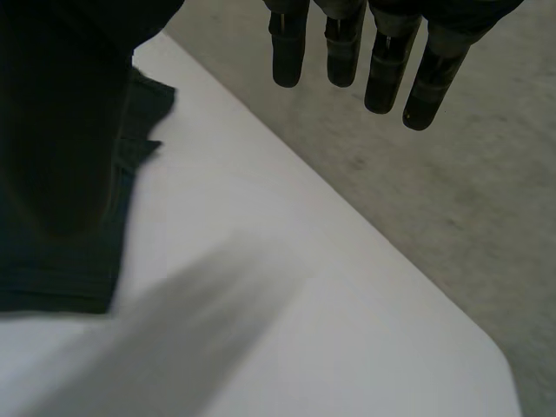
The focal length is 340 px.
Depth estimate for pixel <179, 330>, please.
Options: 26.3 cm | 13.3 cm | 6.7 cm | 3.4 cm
26.3 cm

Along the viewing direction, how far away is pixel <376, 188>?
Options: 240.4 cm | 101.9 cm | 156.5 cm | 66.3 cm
66.3 cm

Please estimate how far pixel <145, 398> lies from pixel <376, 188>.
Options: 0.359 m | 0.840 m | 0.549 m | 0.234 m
0.549 m

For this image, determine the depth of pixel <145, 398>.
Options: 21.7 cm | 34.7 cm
21.7 cm

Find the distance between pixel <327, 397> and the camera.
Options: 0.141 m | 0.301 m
0.301 m

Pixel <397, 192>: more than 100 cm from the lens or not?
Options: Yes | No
No

